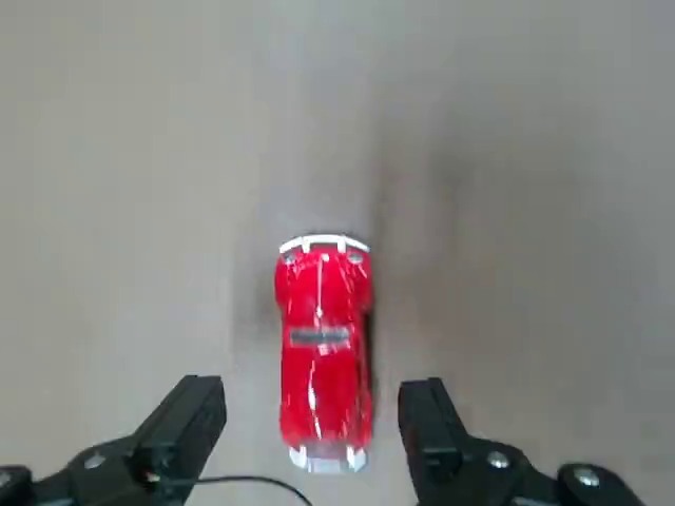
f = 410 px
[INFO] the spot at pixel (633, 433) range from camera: 20.4 cm
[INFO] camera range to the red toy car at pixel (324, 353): 18.3 cm
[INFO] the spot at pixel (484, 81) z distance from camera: 19.3 cm
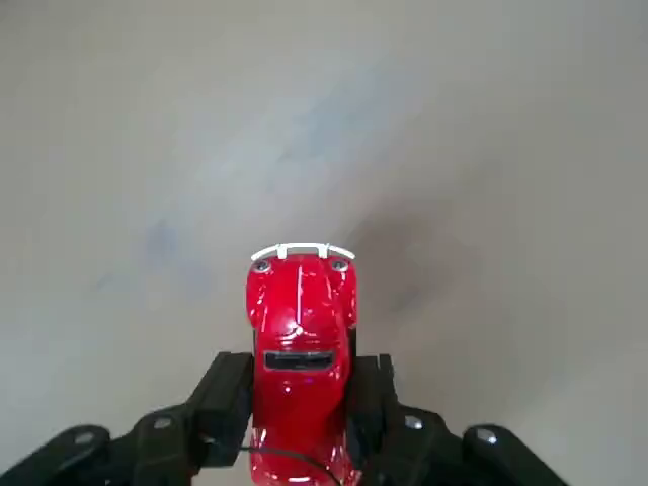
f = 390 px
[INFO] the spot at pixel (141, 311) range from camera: 41.2 cm
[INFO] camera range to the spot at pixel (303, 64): 36.8 cm
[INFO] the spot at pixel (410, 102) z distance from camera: 37.5 cm
